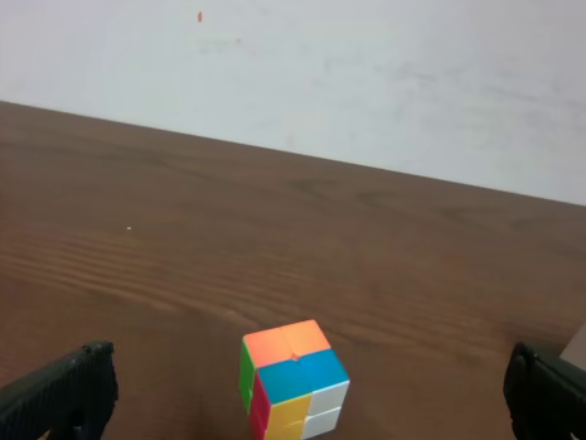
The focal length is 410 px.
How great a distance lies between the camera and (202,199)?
468 millimetres

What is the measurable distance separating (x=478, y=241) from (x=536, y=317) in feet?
0.394

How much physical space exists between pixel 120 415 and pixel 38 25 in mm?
546

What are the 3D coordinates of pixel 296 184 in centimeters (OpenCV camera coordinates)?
(0.5, -4.5, 53.0)

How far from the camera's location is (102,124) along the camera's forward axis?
607 mm

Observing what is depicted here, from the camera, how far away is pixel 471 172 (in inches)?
23.34

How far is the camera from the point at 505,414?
284 millimetres

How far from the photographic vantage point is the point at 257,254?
39.9 cm

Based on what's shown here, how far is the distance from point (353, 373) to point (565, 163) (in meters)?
0.482

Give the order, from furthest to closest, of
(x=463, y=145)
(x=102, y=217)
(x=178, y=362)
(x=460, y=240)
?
(x=463, y=145) > (x=460, y=240) > (x=102, y=217) > (x=178, y=362)

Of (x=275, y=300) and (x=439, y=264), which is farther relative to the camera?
(x=439, y=264)

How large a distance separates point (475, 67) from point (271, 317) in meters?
0.418

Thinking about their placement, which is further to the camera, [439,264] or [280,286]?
[439,264]

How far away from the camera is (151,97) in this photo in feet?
1.934

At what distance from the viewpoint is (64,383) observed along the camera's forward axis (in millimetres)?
78

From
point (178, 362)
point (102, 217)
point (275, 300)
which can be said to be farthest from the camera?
point (102, 217)

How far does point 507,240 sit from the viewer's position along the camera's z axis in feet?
1.604

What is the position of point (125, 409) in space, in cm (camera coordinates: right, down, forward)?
(-10.2, 11.5, 25.0)

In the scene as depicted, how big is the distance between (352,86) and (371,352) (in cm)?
36.8

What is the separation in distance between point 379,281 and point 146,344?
21.2 cm

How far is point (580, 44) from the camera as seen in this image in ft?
1.608

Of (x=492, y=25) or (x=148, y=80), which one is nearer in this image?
(x=492, y=25)

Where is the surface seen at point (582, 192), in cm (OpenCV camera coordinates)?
(43.1, -4.1, 59.0)
